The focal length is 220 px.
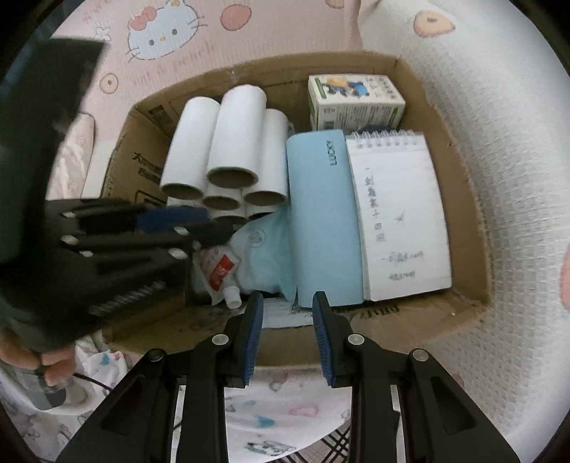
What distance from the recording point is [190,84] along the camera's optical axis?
0.175 meters

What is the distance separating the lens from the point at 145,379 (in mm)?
59

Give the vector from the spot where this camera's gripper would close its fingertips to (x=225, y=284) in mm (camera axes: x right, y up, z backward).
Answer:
(-66, -13, -97)

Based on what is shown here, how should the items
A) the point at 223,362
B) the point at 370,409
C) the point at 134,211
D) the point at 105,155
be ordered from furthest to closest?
the point at 105,155
the point at 134,211
the point at 223,362
the point at 370,409

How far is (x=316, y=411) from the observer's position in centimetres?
18.7

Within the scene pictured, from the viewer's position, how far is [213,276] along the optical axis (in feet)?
0.760

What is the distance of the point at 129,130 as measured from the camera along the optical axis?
0.174m

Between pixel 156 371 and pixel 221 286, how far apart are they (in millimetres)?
168

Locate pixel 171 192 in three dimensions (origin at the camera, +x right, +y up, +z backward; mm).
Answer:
(-108, 43, -185)

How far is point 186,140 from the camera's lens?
17.7 cm

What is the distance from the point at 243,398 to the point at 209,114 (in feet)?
1.038

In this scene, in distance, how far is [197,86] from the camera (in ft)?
0.587

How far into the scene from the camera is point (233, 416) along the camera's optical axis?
193mm

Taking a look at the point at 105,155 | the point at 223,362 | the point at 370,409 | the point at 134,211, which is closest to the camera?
the point at 370,409

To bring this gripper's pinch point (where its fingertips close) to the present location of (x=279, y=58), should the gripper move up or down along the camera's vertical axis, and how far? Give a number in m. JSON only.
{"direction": "up", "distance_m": 0.210}

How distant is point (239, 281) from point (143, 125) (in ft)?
0.716

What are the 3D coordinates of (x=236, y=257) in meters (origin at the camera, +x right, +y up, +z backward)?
(-0.052, -0.021, -0.227)

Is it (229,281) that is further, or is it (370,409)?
(229,281)

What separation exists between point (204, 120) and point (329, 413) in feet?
1.121

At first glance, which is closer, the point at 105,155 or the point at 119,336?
the point at 119,336

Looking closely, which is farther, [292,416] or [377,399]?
[292,416]

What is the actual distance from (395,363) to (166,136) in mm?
319

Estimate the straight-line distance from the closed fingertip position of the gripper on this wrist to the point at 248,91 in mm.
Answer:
197

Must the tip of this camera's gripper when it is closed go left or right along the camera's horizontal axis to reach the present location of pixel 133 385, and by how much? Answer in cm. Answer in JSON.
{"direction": "left", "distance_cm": 6.1}

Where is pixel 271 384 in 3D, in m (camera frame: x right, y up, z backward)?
(-0.015, -0.163, -0.203)

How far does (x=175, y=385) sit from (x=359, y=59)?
0.914ft

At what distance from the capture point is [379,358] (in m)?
0.069
